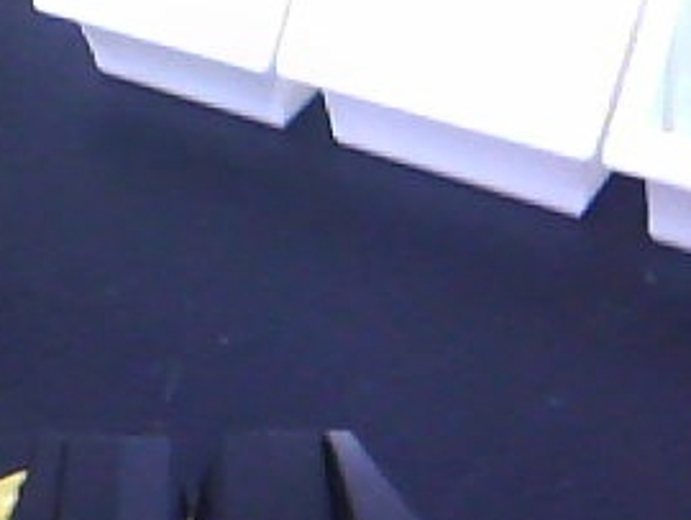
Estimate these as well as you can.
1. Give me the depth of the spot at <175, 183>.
About 629 mm.
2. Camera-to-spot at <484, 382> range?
About 515 mm.
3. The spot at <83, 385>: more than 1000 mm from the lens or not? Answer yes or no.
No.
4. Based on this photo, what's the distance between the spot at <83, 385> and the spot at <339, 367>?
About 109 mm.
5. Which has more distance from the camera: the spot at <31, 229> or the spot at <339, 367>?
The spot at <31, 229>.
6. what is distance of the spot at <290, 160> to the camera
About 633 mm.
